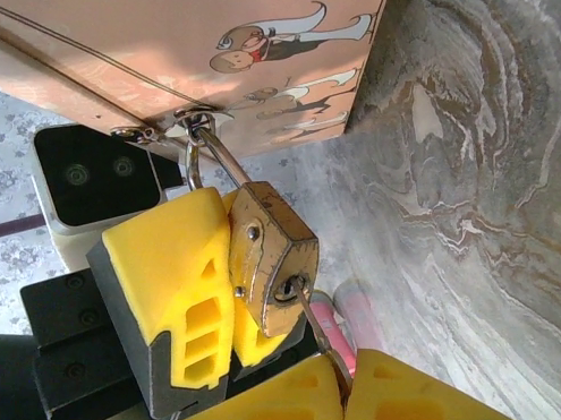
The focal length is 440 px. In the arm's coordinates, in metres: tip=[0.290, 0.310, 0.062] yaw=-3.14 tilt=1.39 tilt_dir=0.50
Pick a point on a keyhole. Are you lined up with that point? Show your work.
Keyhole: at (286, 288)
Spot straight below the gripper: (536, 332)
Error right in the picture ≈ -0.022 m
Error up in the picture ≈ 0.003 m
Picture right, in the arm's axes = (cos(yaw), sin(yaw)) = (cos(-3.14), sin(-3.14)) = (-1.000, -0.002)
Picture up, in the arm's axes = (-sin(yaw), cos(yaw)) = (0.002, -1.000)
Move = error right × picture right + error up × picture up = -0.022 × (-1.000, -0.002) + 0.003 × (0.002, -1.000) = (0.022, -0.003) m
New position = tip + move = (0.290, 0.310) + (0.022, -0.003) = (0.312, 0.307) m
Length of the move = √(0.022² + (-0.003)²) = 0.022 m
Lined up (within 0.02 m)? 0.022 ≥ 0.02, so no
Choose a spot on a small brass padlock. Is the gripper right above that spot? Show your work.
Small brass padlock: at (271, 250)
Spot straight below the gripper: (536, 332)
Error right in the picture ≈ -0.027 m
Error up in the picture ≈ 0.012 m
Picture right, in the arm's axes = (cos(yaw), sin(yaw)) = (cos(-3.14), sin(-3.14)) = (-1.000, -0.002)
Picture up, in the arm's axes = (-sin(yaw), cos(yaw)) = (0.002, -1.000)
Move = error right × picture right + error up × picture up = -0.027 × (-1.000, -0.002) + 0.012 × (0.002, -1.000) = (0.027, -0.012) m
New position = tip + move = (0.290, 0.310) + (0.027, -0.012) = (0.317, 0.298) m
Length of the move = √(0.027² + (-0.012)²) = 0.030 m
Lined up (within 0.02 m)? 0.030 ≥ 0.02, so no
